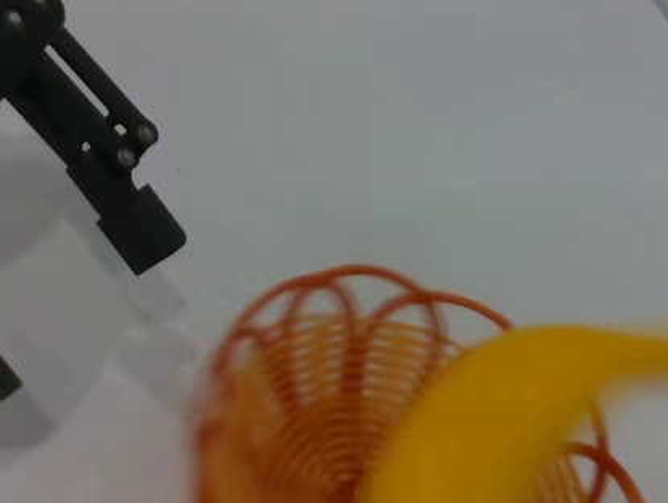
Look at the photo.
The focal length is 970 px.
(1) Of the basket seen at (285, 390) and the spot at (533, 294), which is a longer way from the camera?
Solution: The spot at (533, 294), it's more distant.
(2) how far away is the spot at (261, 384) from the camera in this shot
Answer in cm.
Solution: I'd say 27.2 cm.
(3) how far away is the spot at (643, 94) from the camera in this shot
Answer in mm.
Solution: Maybe 442 mm.
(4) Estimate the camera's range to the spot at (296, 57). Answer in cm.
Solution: Looks like 38.4 cm.
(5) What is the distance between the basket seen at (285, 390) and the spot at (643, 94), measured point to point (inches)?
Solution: Around 9.8 in.
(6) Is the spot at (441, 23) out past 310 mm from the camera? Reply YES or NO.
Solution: YES
